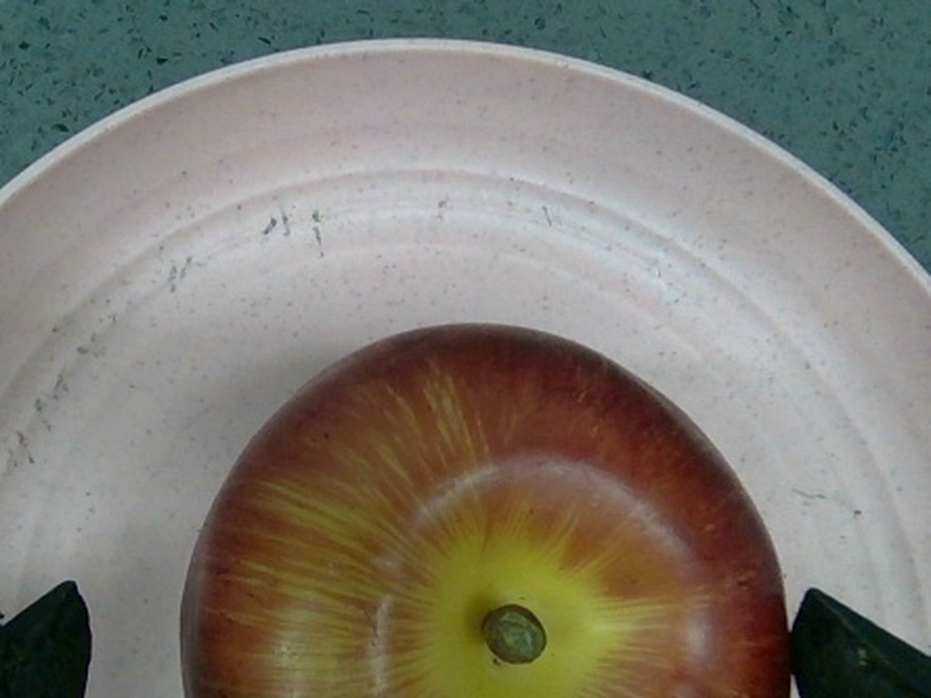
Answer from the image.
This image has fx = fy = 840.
**Which way, and how far, should the hand shift sideways to be centered on the apple (mm)?**
Looks like 4 millimetres right.

